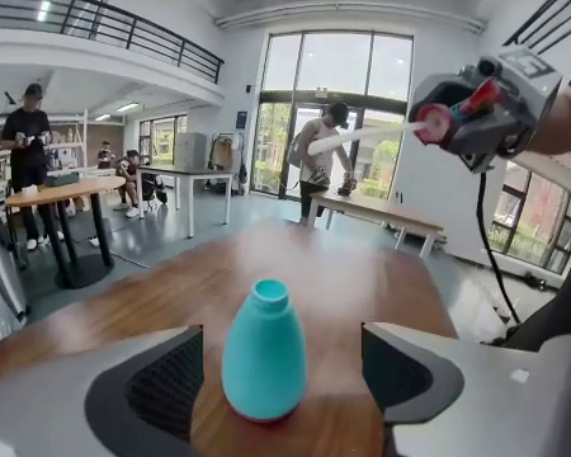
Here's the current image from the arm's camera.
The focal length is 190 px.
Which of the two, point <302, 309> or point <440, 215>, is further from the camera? point <440, 215>
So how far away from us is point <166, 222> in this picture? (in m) 2.44
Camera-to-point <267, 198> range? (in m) 4.77
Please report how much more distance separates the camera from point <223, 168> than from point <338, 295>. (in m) 4.17
